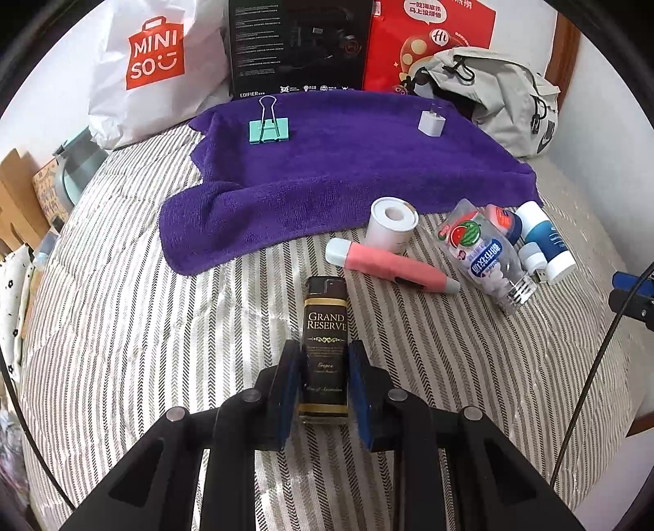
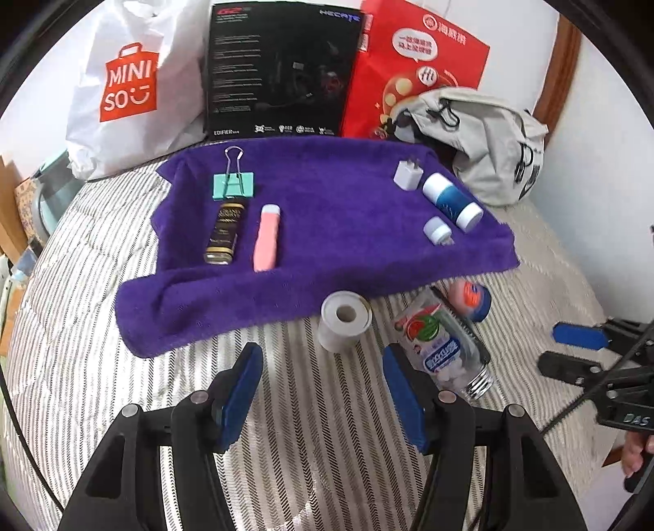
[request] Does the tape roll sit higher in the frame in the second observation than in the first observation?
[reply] no
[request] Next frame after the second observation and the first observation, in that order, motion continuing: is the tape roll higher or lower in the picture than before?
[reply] higher
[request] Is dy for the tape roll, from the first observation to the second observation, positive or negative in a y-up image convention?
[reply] negative
